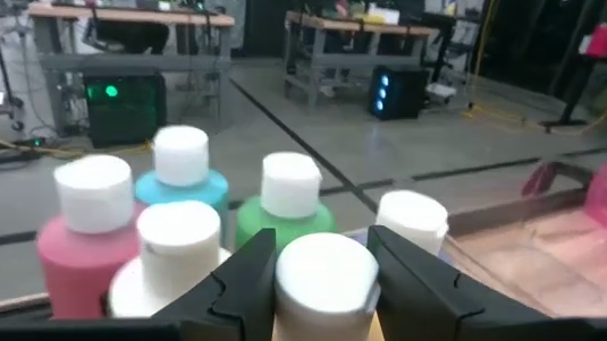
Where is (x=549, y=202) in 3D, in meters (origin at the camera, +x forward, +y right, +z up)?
(0.520, 0.345, -0.045)

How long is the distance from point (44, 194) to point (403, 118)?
2977mm

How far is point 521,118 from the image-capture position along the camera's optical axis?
402.5 centimetres

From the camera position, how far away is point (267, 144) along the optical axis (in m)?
2.745

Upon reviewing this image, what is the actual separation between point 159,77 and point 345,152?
1404mm

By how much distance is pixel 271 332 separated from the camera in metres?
0.090

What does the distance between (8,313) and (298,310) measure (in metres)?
0.274

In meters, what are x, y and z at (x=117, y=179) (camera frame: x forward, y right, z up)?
(0.143, -0.074, -0.004)

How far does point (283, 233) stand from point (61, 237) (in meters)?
0.092

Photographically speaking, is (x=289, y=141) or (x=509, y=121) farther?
(x=509, y=121)

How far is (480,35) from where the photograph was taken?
4.869m

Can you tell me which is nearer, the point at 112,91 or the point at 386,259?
the point at 386,259

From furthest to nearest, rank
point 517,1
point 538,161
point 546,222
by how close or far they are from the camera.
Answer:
point 517,1 > point 538,161 > point 546,222

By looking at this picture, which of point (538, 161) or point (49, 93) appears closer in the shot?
point (49, 93)

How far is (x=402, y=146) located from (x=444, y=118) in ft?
3.580

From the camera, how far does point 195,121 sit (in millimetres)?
2961

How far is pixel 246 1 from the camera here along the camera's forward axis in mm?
4449

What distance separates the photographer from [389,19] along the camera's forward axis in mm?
3365

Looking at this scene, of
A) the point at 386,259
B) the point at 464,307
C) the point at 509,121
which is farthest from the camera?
the point at 509,121

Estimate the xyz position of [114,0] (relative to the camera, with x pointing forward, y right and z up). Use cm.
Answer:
(242.2, -126.4, 113.5)

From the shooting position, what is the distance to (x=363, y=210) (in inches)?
81.86

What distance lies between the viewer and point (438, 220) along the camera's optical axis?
0.482 ft

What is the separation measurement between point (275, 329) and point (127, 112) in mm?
2648
